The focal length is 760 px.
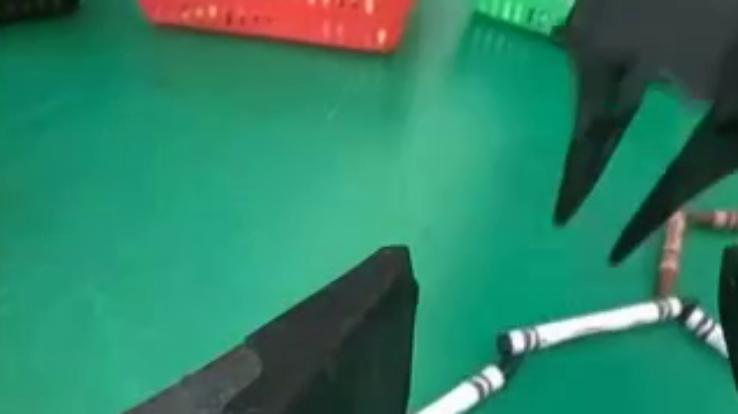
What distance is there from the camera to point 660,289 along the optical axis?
31.5 cm

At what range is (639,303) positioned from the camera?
1.018 ft

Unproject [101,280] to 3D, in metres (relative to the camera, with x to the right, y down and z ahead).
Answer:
(-0.099, 0.027, 0.307)

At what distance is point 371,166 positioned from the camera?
352mm

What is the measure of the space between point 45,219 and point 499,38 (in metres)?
0.242

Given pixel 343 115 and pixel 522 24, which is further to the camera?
pixel 522 24

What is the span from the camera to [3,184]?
331 millimetres

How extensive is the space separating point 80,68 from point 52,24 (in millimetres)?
36

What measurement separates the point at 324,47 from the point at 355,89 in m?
0.035

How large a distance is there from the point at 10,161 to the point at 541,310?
22.8 cm

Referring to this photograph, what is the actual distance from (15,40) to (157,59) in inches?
2.53

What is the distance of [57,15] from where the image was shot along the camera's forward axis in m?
0.396

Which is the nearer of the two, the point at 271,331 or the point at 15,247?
the point at 271,331

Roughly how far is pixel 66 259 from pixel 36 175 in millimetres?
46

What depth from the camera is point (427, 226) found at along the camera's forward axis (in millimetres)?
333

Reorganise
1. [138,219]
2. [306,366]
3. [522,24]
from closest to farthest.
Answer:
1. [306,366]
2. [138,219]
3. [522,24]

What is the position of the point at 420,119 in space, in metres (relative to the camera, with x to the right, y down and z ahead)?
(0.026, -0.043, 0.373)

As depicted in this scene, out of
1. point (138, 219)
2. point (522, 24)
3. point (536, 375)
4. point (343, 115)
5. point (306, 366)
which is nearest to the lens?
point (306, 366)

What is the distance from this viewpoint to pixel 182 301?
11.93 inches

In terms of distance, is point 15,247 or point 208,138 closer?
point 15,247

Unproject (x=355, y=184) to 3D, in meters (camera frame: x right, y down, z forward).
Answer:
(-0.005, -0.010, 0.344)

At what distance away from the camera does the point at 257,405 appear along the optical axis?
0.218 feet

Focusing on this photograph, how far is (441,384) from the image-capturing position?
287 mm
